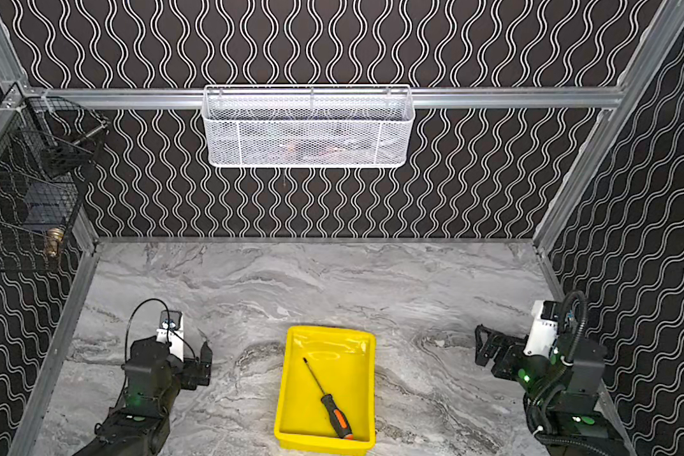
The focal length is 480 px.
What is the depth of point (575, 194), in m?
1.116
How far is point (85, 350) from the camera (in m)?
1.028
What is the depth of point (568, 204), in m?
1.140
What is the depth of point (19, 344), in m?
0.966
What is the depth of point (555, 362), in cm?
65.4
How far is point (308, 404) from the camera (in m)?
0.936
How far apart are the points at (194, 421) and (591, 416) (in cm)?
66.3
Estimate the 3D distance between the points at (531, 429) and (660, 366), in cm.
41.8
